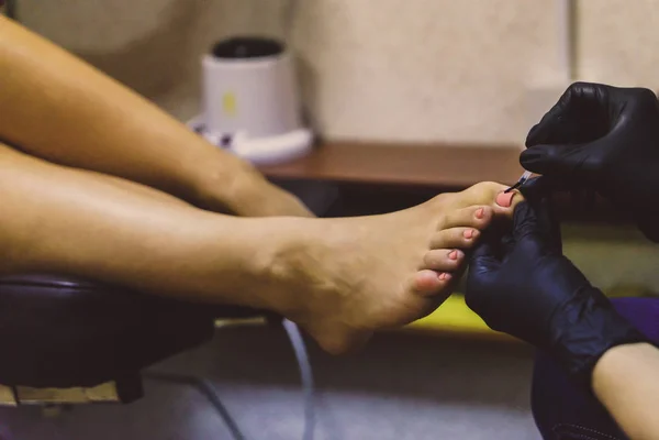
Question: Which is closer: the white appliance at (253, 101), the black latex glove at (544, 294)?
A: the white appliance
B: the black latex glove
Answer: B: the black latex glove

Question: distance from the white appliance at (253, 101) to the black latex glove at (544, 294)?
A: 2.6ft
B: 3.9ft
Answer: A: 2.6ft

Question: What's the depth of point (70, 294) in this frame?
A: 6.8ft
B: 11.1ft
C: 2.5ft
D: 4.1ft
Answer: D: 4.1ft

Question: What depth would a depth sensor at the camera report for point (415, 290)?
A: 4.2ft
B: 1.1ft
C: 0.6ft
D: 2.2ft
Answer: A: 4.2ft

